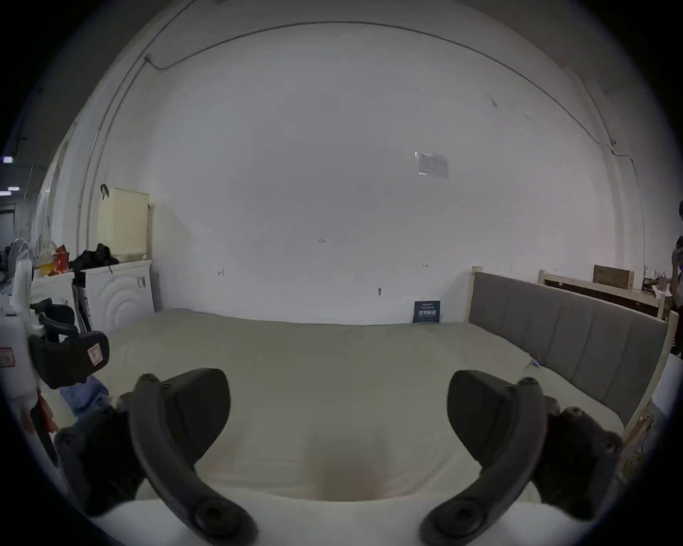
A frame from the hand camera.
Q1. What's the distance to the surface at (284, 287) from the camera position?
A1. 112.3cm

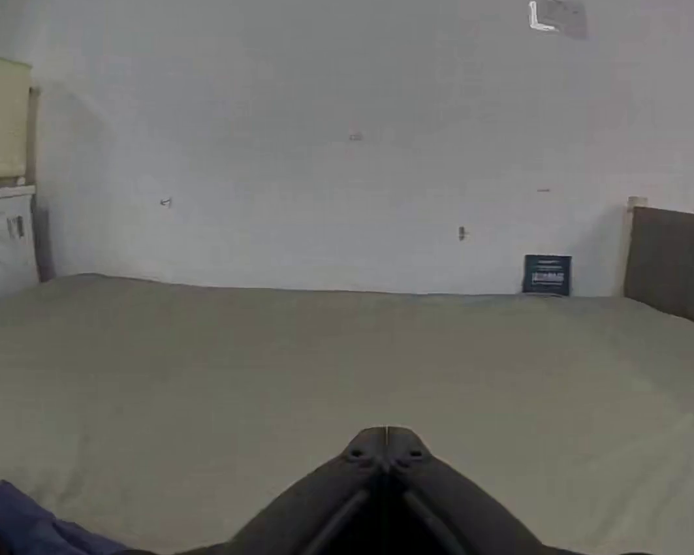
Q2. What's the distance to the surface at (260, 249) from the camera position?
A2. 115.5cm

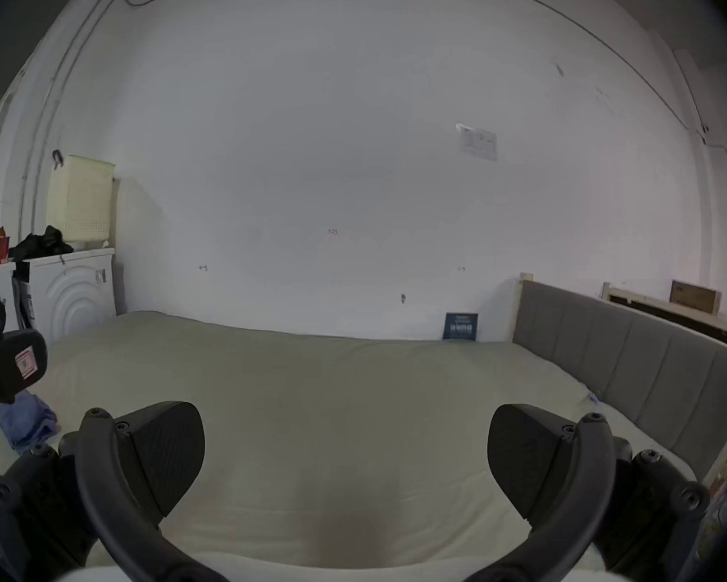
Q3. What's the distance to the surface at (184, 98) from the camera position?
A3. 89.9cm

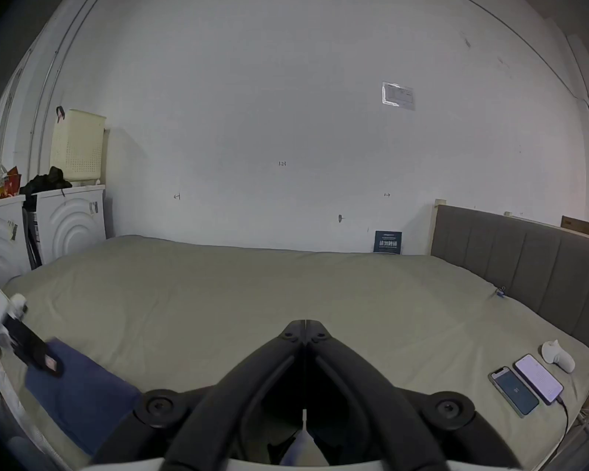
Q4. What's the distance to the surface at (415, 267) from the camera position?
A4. 84.9cm

